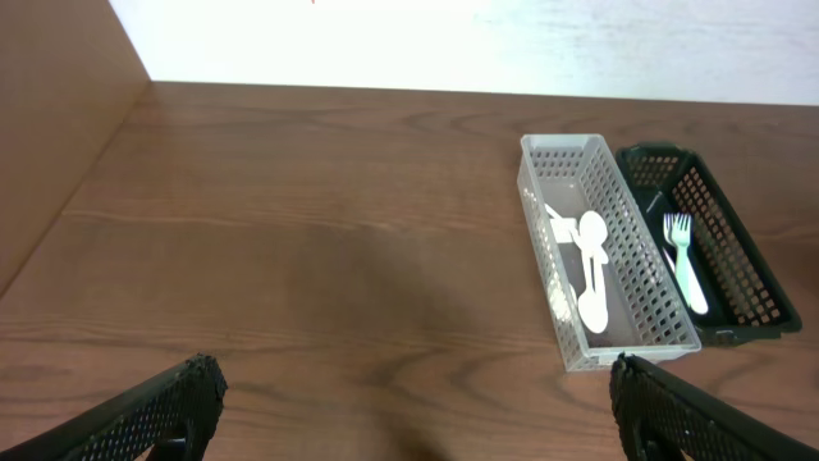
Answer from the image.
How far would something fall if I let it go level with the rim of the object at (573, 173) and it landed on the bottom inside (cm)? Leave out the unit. 9
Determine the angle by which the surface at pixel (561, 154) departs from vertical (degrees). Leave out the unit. 6
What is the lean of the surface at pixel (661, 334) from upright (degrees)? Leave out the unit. 3
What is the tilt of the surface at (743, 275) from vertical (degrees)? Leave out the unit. 5
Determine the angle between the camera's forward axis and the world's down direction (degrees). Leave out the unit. 37
